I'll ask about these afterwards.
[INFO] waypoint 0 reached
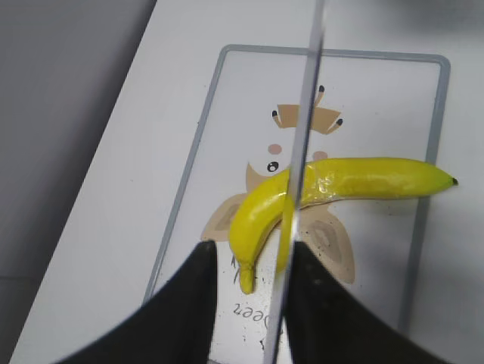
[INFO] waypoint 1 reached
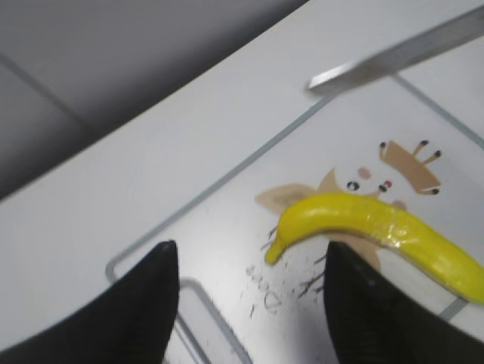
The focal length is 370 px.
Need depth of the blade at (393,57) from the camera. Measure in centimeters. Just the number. 42.2
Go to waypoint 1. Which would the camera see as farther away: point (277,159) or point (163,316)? point (277,159)
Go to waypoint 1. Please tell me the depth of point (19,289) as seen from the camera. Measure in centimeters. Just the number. 36.4
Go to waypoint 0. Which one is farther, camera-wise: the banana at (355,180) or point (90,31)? point (90,31)
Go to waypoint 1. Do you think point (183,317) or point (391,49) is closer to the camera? point (183,317)
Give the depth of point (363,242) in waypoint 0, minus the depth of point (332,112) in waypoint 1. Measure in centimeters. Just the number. -9.4
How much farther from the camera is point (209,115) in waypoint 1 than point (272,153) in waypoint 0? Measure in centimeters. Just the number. 5.7
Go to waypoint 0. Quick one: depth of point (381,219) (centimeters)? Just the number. 31.2
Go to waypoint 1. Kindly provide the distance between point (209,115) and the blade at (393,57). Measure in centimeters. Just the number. 21.8
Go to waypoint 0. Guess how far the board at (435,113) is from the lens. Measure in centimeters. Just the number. 33.1
